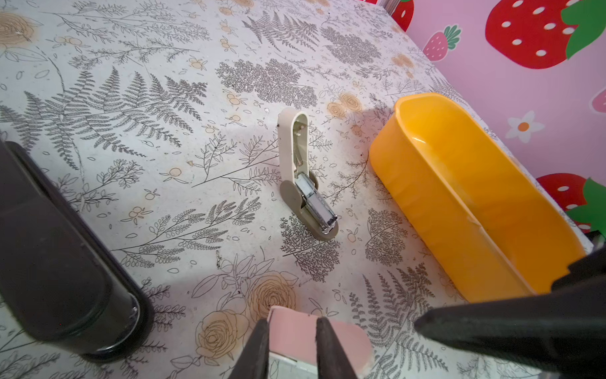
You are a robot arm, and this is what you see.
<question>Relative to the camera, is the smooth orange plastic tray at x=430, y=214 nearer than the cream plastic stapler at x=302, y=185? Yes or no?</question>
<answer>no</answer>
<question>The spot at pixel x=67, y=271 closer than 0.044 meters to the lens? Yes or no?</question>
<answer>no</answer>
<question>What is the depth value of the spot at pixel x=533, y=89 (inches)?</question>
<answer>roughly 20.1 inches</answer>
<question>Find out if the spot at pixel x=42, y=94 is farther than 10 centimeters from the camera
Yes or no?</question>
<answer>yes</answer>
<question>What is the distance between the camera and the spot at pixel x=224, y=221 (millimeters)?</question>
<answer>roughly 181 millimeters</answer>
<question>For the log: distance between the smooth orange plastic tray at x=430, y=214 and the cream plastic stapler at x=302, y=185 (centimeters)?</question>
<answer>roughly 13.9 centimeters</answer>
